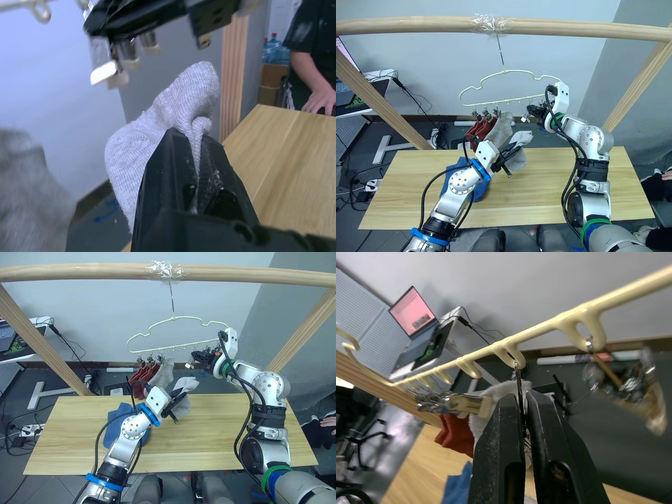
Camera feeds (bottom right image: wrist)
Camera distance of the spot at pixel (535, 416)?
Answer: 7.7 cm
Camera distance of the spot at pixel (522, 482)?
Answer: 6.2 cm
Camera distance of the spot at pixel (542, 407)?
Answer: 8.0 cm
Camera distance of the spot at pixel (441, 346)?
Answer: 107.3 cm
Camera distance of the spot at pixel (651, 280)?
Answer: 6.8 cm
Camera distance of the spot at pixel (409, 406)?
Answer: 48.0 cm
